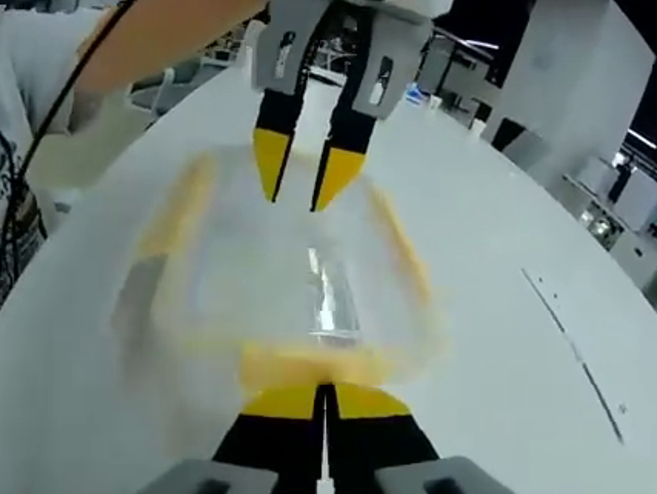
Query: So how far away from us is point x=603, y=193 in this picture? Reply in plain English.
Result: The camera depth at point x=603, y=193 is 6.3 ft.
Query: Answer this for the image: point x=123, y=328 closer to the camera than point x=316, y=40?
Result: no
Query: Determine whether point x=399, y=342 is positioned farther from the camera than point x=153, y=99.
Result: no
Query: Can you tell how far point x=548, y=86 is from the camera? Reply in plain English.
Result: By my estimate, point x=548, y=86 is 7.5 ft from the camera.
Query: I'd like the distance from the camera to point x=583, y=159. Reply in plain English.
Result: The depth of point x=583, y=159 is 7.6 ft.
Query: Distance from point x=123, y=328 to point x=603, y=193? Reply in plain English.
Result: The segment joining point x=603, y=193 and point x=123, y=328 has a length of 9.8 ft.
Query: How far does point x=399, y=342 sit from point x=548, y=86? Reply in plain English.
Result: In the real scene, point x=548, y=86 and point x=399, y=342 are separated by 10.7 ft, point to point.
